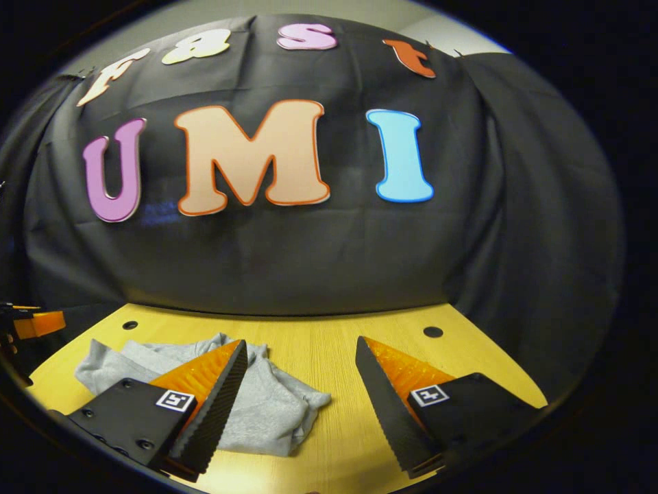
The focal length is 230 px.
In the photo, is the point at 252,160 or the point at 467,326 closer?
the point at 252,160

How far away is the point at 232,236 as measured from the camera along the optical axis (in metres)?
0.49

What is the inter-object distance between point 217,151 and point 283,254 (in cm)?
33.5

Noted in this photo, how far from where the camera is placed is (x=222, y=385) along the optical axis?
0.08 metres

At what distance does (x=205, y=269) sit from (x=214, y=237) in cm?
10.5

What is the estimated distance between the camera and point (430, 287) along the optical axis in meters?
0.62

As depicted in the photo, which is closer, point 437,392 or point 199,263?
point 437,392

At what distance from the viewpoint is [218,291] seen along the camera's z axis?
52.5cm

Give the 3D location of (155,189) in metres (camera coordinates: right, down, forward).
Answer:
(-0.430, -0.171, 0.409)

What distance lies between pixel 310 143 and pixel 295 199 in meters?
0.17

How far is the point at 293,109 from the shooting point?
459mm

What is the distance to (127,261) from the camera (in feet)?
1.40

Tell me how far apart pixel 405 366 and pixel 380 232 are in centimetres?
47.4

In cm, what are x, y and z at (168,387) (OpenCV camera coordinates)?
(-7.2, 7.6, 6.1)

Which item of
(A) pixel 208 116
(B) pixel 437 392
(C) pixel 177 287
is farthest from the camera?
(C) pixel 177 287

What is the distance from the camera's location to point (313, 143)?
487mm

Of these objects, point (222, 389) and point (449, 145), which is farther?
point (449, 145)

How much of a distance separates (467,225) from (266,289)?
2.105ft

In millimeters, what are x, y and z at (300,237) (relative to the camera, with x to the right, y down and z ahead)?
(-67, -27, 520)

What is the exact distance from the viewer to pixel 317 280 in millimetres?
552

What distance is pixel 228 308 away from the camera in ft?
1.78

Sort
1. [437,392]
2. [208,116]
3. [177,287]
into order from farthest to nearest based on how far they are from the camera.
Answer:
[177,287] → [208,116] → [437,392]

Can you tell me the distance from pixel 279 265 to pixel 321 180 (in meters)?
0.26
